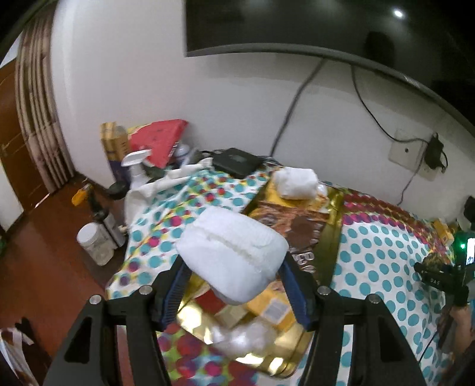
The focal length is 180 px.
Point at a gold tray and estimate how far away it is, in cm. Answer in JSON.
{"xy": [287, 350], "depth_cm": 16.2}
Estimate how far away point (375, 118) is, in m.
0.286
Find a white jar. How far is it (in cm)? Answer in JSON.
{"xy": [99, 247], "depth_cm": 38.3}
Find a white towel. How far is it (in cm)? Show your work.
Position in the image: (292, 183)
Opposite edges: (273, 182), (318, 184)
Size in the image = √((318 − 273)² + (184 − 182)²) = 45 px
Physical size ≈ 7.2 cm
Distance = focal length × physical size ÷ size in the image = 180 × 7.2 ÷ 45 = 28.8 cm
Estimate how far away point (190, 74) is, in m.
0.429
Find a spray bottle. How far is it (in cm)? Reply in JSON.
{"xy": [101, 215], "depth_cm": 37.3}
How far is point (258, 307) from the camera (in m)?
0.166
